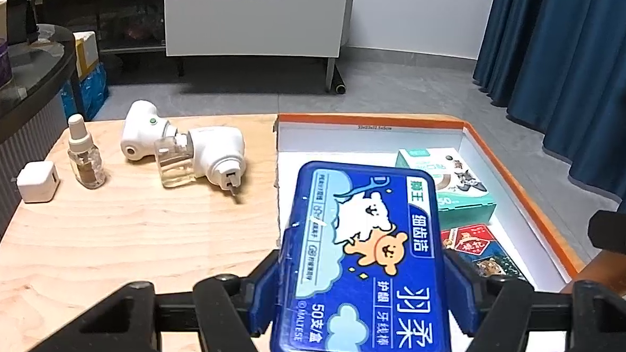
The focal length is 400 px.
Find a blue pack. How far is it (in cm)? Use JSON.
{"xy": [363, 300], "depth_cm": 12.1}
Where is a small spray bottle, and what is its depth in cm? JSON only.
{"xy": [87, 162], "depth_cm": 33.0}
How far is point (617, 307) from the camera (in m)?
0.076
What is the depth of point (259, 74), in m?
1.539
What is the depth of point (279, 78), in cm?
153.2
